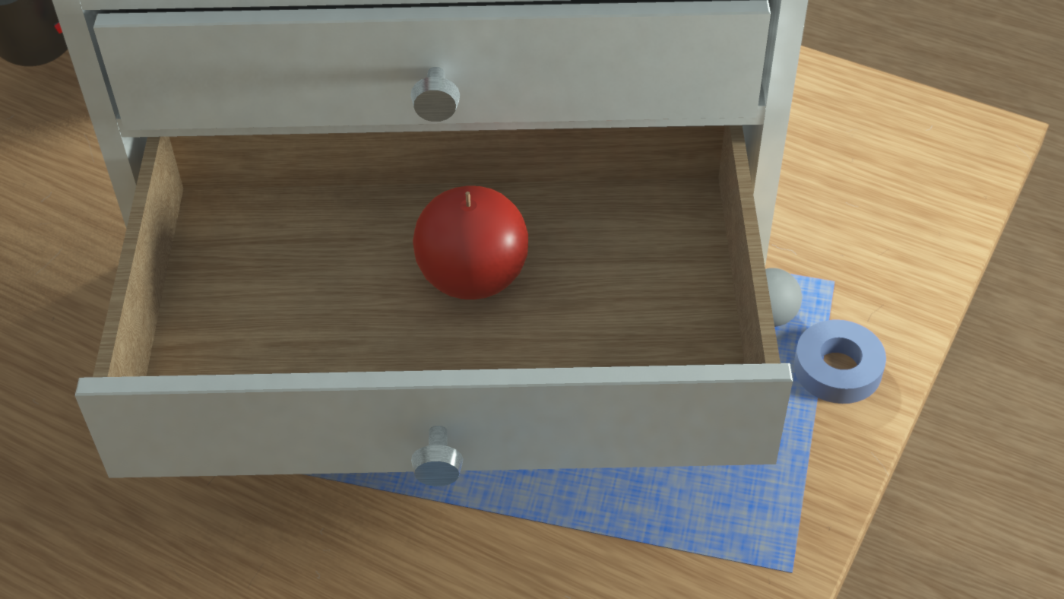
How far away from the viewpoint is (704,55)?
832mm

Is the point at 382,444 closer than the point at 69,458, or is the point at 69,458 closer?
the point at 382,444

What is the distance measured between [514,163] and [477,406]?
23.4 centimetres

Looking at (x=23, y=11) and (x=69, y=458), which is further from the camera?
(x=23, y=11)

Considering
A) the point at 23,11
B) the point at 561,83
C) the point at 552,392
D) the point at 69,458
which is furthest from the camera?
the point at 23,11

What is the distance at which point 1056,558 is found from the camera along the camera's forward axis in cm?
201.7

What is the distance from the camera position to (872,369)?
1.107 metres

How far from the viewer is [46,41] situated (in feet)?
4.220

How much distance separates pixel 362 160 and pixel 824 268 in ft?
1.424

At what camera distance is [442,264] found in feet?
2.833

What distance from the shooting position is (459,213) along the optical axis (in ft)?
2.834

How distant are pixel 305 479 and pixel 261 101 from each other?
33.1cm

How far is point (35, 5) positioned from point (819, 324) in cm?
70.9

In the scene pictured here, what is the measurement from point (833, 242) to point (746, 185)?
0.364m

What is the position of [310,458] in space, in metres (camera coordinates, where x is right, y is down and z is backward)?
(-0.123, 0.089, -0.812)

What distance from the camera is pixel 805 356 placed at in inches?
43.97

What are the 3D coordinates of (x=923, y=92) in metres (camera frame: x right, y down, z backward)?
(0.360, -0.190, -1.341)

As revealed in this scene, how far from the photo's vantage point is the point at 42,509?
105.9cm

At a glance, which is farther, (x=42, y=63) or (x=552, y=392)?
(x=42, y=63)

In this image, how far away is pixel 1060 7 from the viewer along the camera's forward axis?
2800 millimetres

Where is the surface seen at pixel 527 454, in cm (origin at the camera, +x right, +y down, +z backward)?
(-0.2, 8.6, -81.2)

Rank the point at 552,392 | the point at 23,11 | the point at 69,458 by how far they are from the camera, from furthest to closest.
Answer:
the point at 23,11, the point at 69,458, the point at 552,392

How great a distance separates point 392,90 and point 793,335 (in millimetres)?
446
